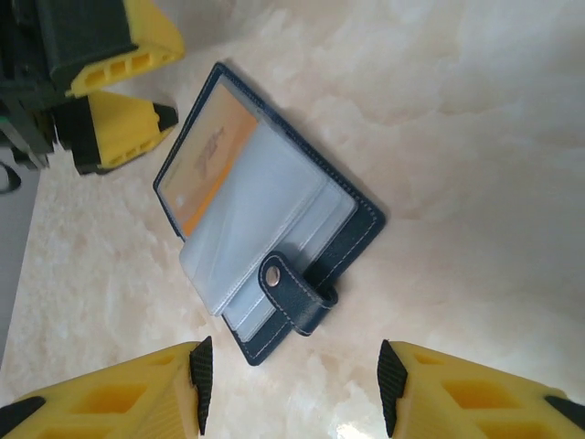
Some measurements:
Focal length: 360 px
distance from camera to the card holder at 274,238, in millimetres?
roughly 176 mm

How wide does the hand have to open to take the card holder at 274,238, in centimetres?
roughly 10.3 cm

